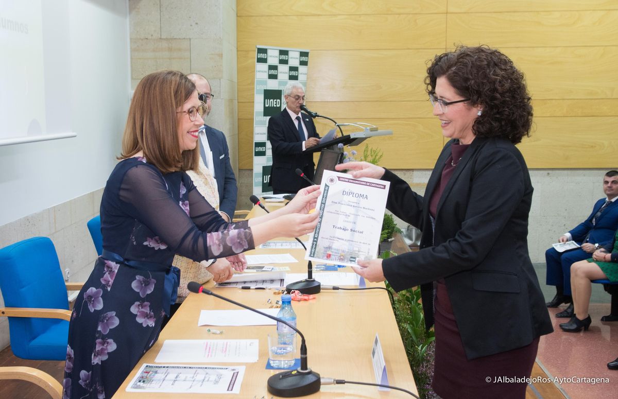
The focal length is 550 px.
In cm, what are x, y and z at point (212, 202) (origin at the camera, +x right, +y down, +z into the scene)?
(-52, 1, 299)

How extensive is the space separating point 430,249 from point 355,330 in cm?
46

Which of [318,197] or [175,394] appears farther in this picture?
[318,197]

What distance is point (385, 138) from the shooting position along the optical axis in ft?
23.3

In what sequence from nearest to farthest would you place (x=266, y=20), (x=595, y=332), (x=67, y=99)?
(x=67, y=99)
(x=595, y=332)
(x=266, y=20)

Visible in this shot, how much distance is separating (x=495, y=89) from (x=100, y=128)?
4007 mm

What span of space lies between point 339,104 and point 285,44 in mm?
1013

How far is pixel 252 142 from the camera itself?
720 cm

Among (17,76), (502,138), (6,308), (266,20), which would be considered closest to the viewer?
(502,138)

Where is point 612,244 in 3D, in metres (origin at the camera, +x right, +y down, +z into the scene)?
(2.64, 0.39, 4.80)

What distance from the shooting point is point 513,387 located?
1.89 m

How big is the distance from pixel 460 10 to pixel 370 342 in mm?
5847

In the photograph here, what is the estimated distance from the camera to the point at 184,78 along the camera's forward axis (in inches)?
82.8

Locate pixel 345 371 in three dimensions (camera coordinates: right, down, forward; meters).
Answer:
(0.12, 0.56, 1.78)

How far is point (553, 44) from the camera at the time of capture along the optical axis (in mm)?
6887

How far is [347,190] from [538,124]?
561cm

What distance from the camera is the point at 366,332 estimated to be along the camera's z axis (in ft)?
6.93

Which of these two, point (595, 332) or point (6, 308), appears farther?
point (595, 332)

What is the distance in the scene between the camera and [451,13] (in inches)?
270

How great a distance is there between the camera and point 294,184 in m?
5.87

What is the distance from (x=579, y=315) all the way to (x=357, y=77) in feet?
12.7

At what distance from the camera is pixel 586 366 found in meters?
4.02

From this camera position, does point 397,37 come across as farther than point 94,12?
Yes
